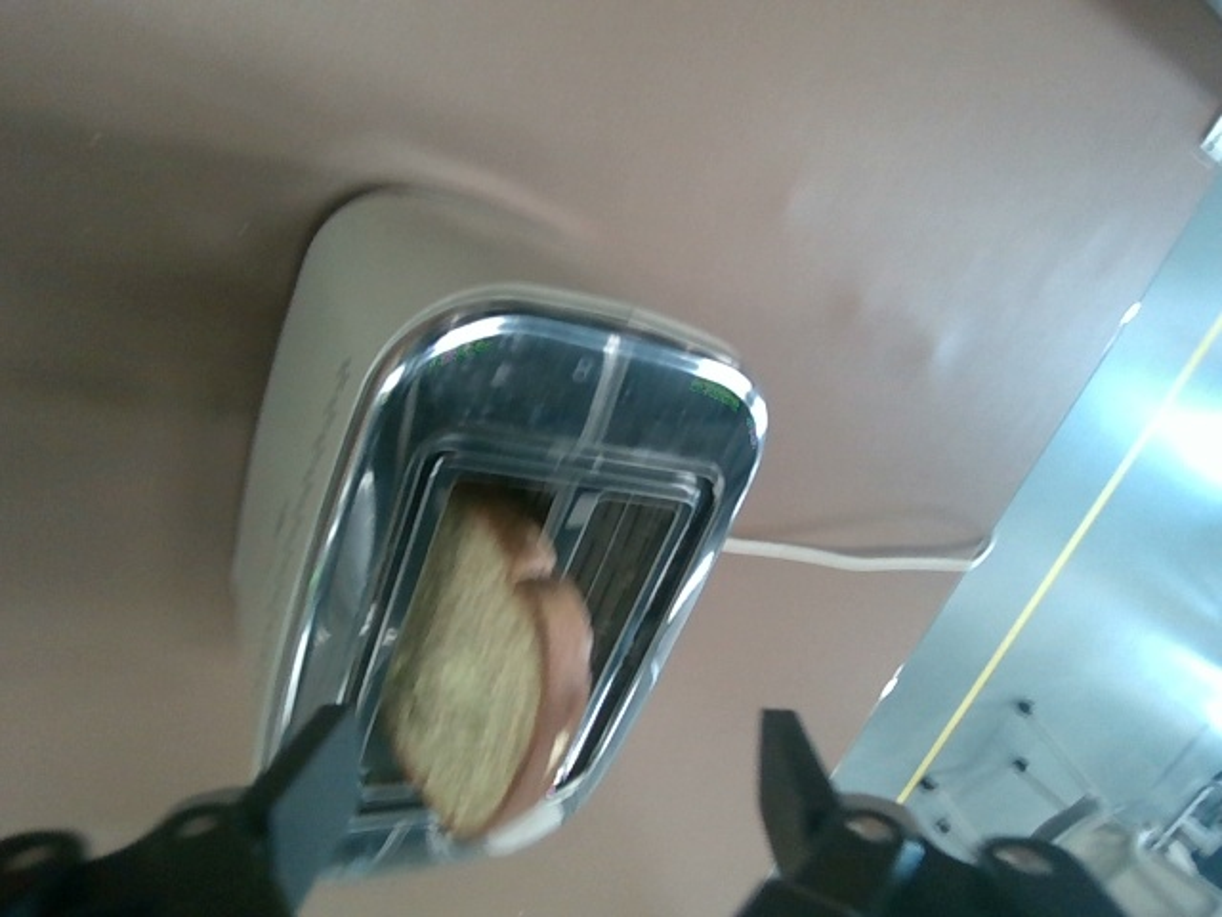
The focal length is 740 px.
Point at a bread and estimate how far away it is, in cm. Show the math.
Location: (485, 696)
Opposite edges: (442, 822), (539, 530)
Apparent span = sqrt((539 - 442)**2 + (822 - 530)**2) = 308 px
Real span ~ 10.8 cm
Depth = focal length * real span / apparent span = 740 * 10.8 / 308 = 25.9 cm
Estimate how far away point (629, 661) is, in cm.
31.3
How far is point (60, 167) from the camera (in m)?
0.292
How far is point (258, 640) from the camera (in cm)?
29.1
